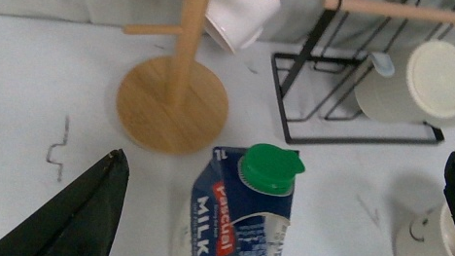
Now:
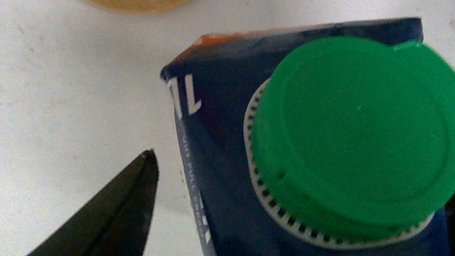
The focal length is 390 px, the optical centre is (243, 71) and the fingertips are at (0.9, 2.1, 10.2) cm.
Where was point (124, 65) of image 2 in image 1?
[146, 183]
